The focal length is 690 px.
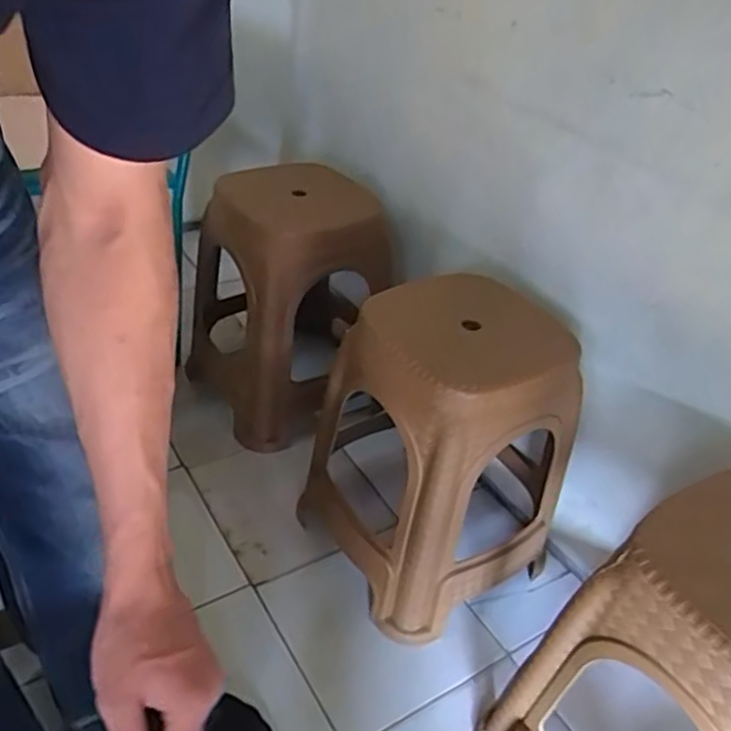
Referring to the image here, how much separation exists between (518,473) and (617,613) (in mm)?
555

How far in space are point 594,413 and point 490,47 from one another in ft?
1.941

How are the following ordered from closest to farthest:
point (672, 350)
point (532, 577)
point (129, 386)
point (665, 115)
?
1. point (129, 386)
2. point (665, 115)
3. point (672, 350)
4. point (532, 577)

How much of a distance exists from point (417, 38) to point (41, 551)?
3.259ft

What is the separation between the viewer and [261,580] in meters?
1.149

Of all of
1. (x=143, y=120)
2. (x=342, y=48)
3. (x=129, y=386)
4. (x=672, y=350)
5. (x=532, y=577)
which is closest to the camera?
(x=143, y=120)

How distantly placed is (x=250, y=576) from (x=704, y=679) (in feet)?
2.348

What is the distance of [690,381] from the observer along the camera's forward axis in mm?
959

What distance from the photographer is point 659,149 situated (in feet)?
2.974

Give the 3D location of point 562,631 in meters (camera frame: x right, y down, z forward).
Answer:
(0.227, 0.307, 0.802)

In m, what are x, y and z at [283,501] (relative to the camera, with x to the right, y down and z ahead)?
(-0.149, 0.248, 1.265)

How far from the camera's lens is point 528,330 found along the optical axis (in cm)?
105.5

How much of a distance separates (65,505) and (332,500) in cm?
62.1

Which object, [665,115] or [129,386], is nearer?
[129,386]

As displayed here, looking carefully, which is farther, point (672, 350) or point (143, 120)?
point (672, 350)

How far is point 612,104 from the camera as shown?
938 millimetres

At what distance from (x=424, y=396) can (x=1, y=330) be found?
526 millimetres

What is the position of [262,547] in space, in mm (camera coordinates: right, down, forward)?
(-178, 312, 1193)

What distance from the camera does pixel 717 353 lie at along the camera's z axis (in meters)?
0.925

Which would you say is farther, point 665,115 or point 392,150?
point 392,150

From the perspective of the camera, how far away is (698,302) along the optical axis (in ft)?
3.052

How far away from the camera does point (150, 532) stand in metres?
0.447

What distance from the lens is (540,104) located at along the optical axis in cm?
102.7
